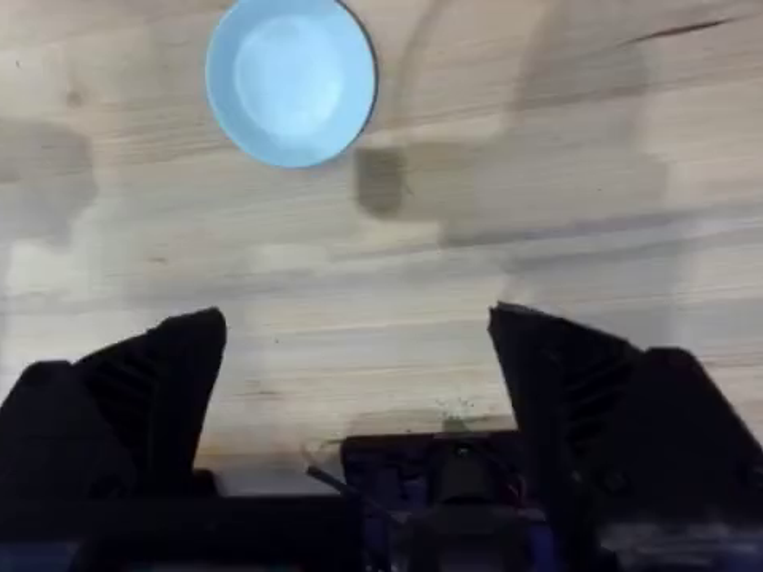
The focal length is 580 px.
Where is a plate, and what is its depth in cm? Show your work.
Location: (288, 61)
Edge pixels: (207, 84), (375, 84)
Size in pixels = 375 - 207 = 168 px
Physical size ≈ 11.4 cm
Distance = focal length · physical size / size in pixels = 580 · 11.4 / 168 = 39.4 cm
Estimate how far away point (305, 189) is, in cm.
41.6
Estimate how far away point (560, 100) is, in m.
0.37
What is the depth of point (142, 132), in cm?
42.0
